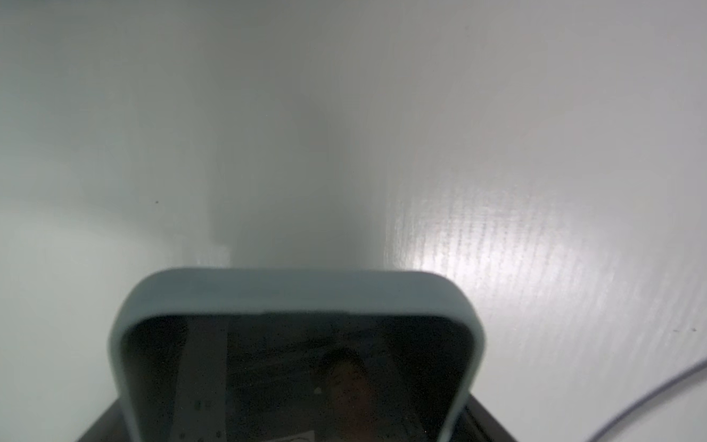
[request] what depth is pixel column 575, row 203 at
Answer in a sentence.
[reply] Pixel column 575, row 203 has a depth from the camera of 115 millimeters.
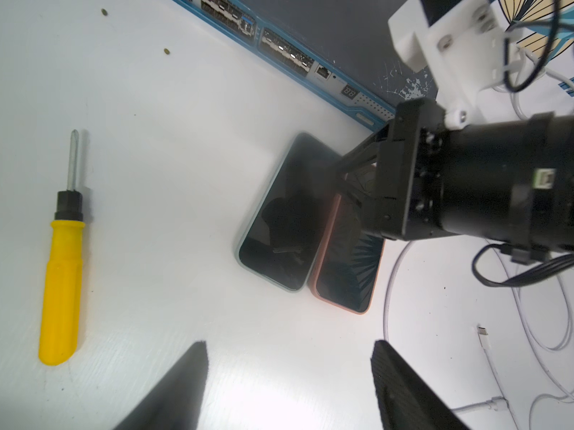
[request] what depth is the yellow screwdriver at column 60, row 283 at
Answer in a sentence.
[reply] The yellow screwdriver at column 60, row 283 has a depth from the camera of 170 millimeters.
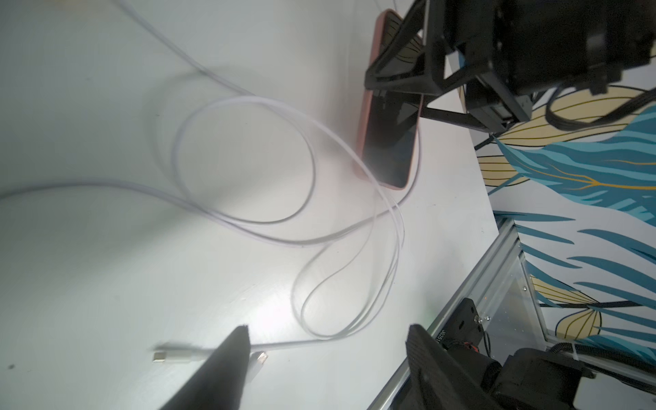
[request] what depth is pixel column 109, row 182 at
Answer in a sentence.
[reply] Pixel column 109, row 182 has a depth from the camera of 162 millimeters.
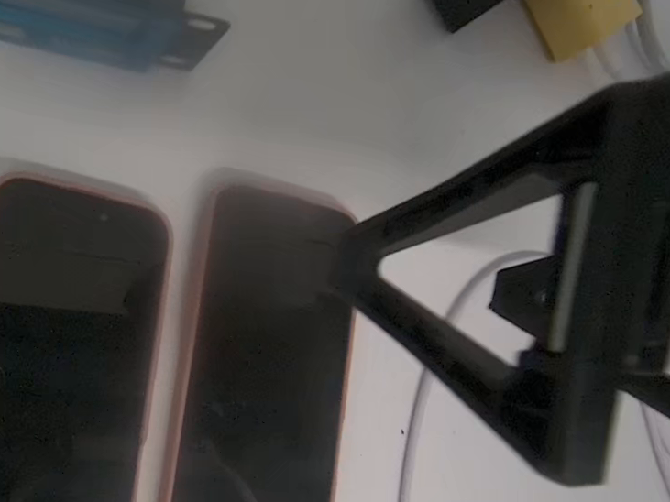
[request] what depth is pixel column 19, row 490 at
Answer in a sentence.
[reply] Pixel column 19, row 490 has a depth from the camera of 193 millimeters.
